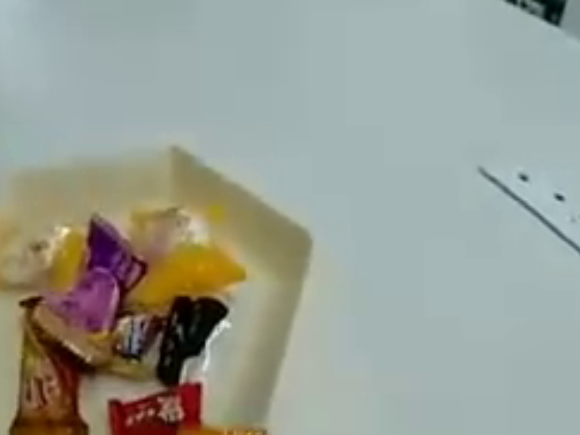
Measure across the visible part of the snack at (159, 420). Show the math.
True size ≈ 3.8 cm
Edge pixels: (109, 431), (198, 412)
Size in the image = √((198 − 109)² + (431 − 412)²) = 91 px
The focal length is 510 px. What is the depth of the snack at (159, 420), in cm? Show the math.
Depth = focal length × true size / size in the image = 510 × 3.8 / 91 = 21.3 cm
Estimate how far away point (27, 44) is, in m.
0.559
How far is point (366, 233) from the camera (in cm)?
31.0
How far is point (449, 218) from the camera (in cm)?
32.0
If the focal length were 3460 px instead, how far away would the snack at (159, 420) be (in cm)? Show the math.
Depth = focal length × true size / size in the image = 3460 × 3.8 / 91 = 144.5 cm
